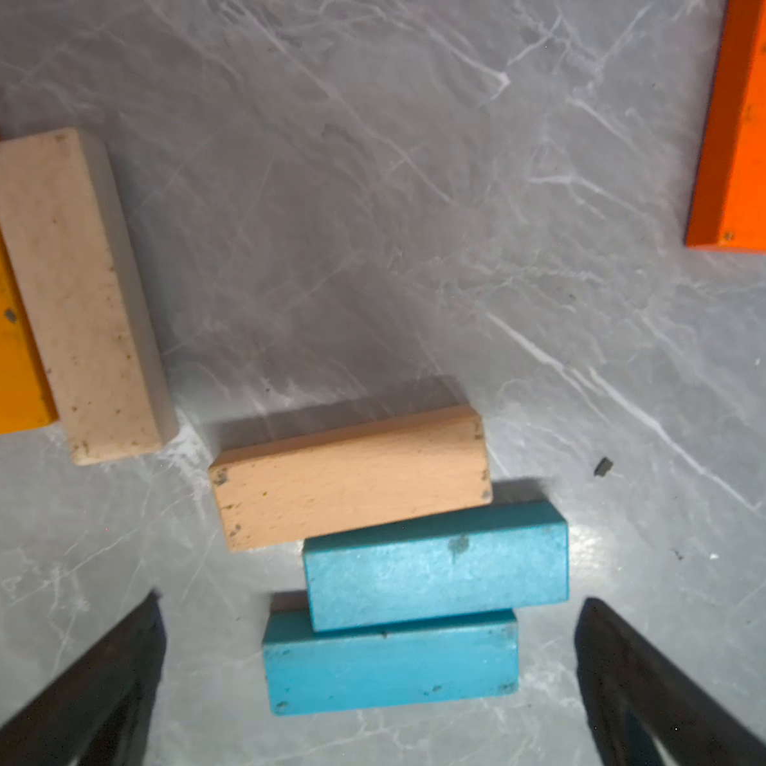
With 3 cm more along my pointing direction, would I still be short of the teal block at (483, 558)? True or false? True.
How much left-right adjustment before the fingers are lined up with the tan plank at (393, 470)? Report lengths in centimeters. Right: 0.6 cm.
Which side of the fingers is the teal block at (483, 558) on, and how far over? Report lengths in centimeters. Right: 3.7 cm.
